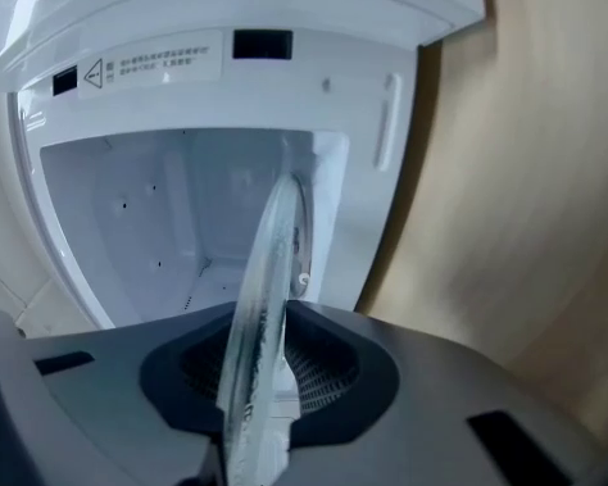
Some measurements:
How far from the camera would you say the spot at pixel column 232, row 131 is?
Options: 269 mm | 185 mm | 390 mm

269 mm

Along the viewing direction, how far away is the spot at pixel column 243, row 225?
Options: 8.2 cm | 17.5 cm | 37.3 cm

37.3 cm

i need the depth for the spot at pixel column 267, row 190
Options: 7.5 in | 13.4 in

13.4 in

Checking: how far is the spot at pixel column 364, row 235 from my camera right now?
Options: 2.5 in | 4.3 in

4.3 in

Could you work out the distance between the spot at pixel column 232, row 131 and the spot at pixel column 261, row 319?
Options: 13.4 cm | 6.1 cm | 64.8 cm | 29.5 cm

29.5 cm

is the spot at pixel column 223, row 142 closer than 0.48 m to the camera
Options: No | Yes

Yes

